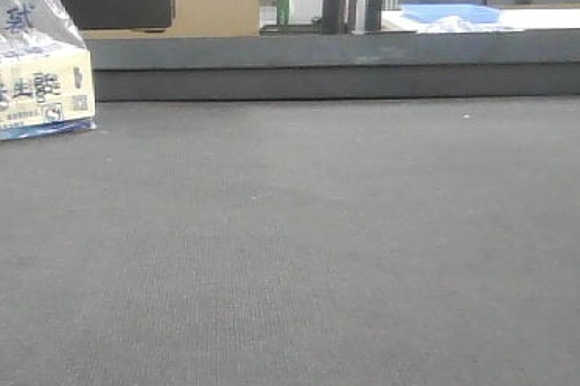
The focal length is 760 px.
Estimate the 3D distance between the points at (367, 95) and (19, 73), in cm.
44.6
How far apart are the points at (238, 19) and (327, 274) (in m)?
0.625
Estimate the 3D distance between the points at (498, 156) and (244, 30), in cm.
41.2
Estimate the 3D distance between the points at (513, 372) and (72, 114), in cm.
60.6
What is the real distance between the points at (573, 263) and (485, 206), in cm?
12.1
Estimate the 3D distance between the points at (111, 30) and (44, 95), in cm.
23.2
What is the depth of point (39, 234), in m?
0.549
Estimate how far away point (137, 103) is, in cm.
99.4
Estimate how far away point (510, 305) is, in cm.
43.7
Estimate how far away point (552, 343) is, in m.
0.394
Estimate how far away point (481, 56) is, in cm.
95.7
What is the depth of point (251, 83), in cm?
98.8
